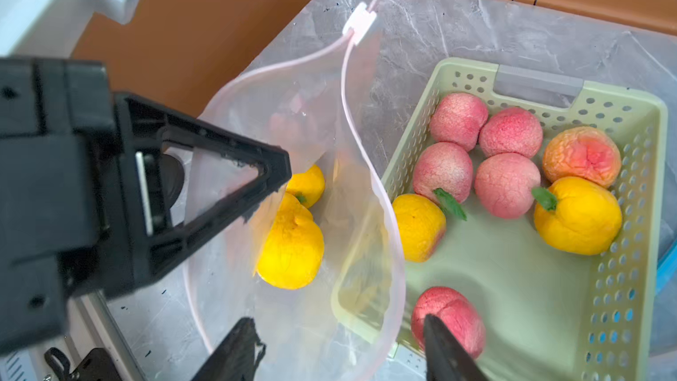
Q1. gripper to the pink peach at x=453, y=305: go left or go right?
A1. right

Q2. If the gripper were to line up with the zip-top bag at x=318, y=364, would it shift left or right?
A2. left

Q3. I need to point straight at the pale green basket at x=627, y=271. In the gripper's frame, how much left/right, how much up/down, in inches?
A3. 8.9in to the right, 3.5in down

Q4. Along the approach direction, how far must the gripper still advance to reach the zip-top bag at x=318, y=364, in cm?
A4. 12.8cm

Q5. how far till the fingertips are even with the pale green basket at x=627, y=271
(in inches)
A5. 4.5in

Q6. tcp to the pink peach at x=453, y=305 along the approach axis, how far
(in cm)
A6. 11.9cm

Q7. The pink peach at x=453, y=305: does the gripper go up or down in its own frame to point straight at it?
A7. down

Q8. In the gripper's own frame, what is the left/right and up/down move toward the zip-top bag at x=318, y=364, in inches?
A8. 0.9in to the left, 8.8in down

